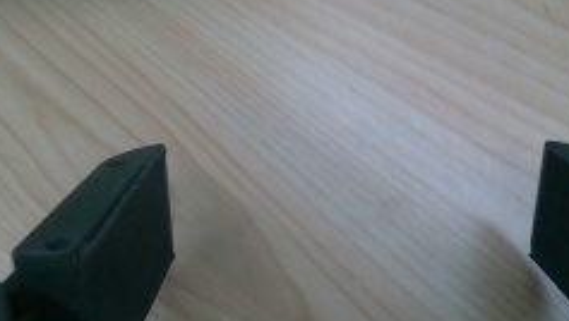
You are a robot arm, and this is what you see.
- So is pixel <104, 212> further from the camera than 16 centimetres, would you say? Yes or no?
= No
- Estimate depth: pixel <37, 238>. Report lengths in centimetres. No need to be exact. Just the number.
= 6
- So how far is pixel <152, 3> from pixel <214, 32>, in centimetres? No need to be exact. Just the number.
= 2
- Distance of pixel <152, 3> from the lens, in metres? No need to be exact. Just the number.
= 0.14
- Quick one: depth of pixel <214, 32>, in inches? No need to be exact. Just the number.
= 5
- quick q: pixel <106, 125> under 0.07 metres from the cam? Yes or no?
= No
